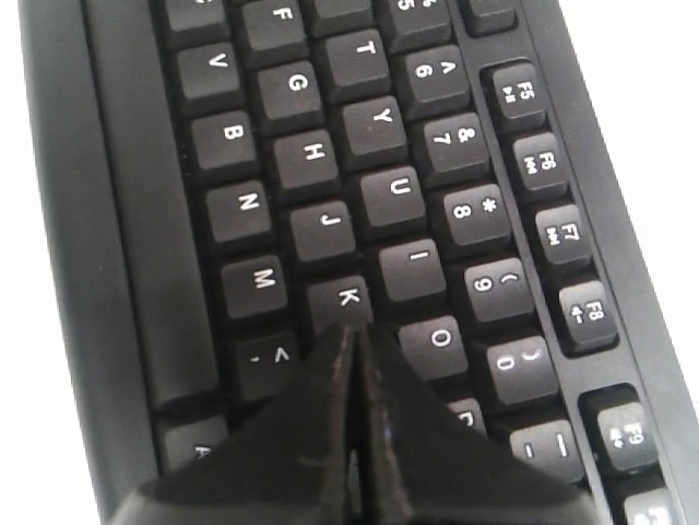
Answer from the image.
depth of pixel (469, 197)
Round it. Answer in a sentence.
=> The estimated depth of pixel (469, 197) from the camera is 13 centimetres.
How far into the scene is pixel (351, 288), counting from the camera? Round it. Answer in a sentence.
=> The distance between the camera and pixel (351, 288) comes out to 13 centimetres.
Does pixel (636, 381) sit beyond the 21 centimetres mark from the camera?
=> no
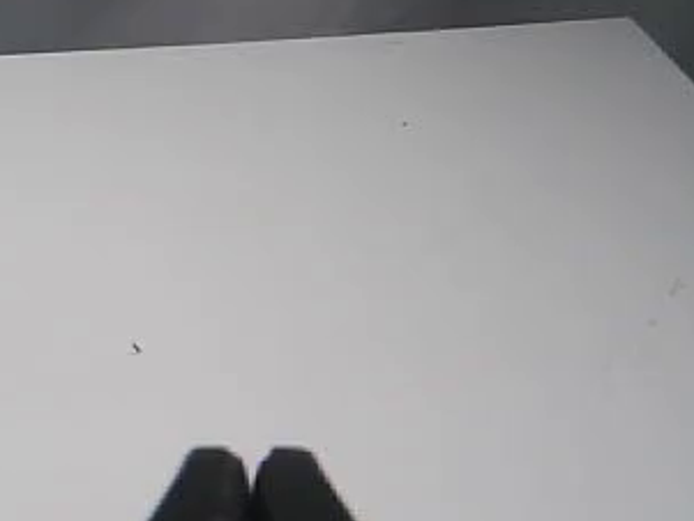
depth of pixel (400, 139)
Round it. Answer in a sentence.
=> The estimated depth of pixel (400, 139) from the camera is 57 centimetres.
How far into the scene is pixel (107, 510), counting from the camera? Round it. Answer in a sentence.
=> The distance between the camera and pixel (107, 510) comes out to 35 centimetres.
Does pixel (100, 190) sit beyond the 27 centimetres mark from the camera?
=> yes
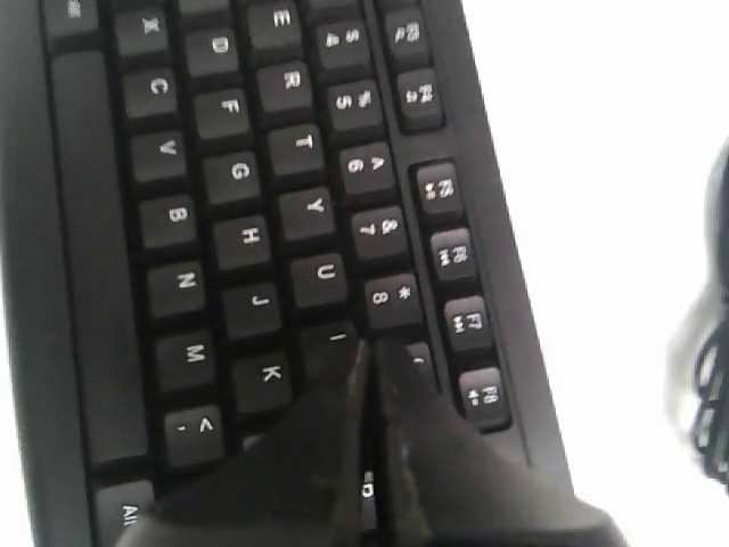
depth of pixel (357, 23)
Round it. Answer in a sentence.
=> The estimated depth of pixel (357, 23) from the camera is 17 centimetres.
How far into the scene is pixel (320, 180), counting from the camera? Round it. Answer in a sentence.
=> The distance between the camera and pixel (320, 180) comes out to 16 centimetres.
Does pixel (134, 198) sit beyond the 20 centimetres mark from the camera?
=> no
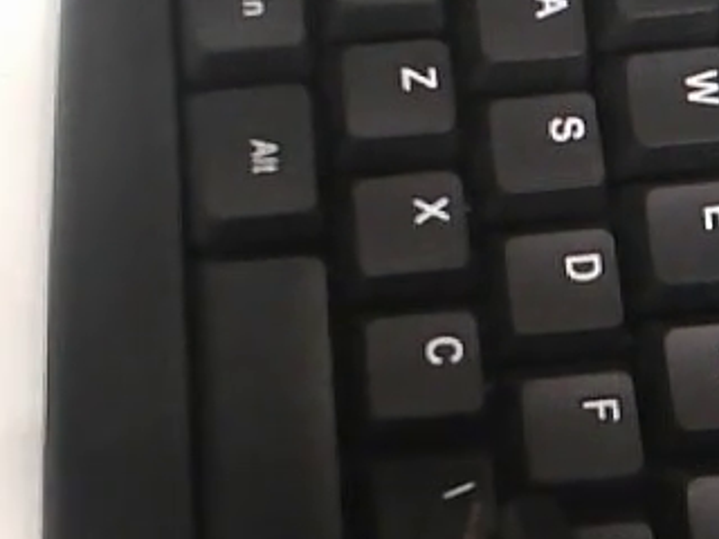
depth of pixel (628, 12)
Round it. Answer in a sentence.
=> The estimated depth of pixel (628, 12) from the camera is 15 centimetres.
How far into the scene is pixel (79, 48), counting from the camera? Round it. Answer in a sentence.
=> The distance between the camera and pixel (79, 48) comes out to 16 centimetres.
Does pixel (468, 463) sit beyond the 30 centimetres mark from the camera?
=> no
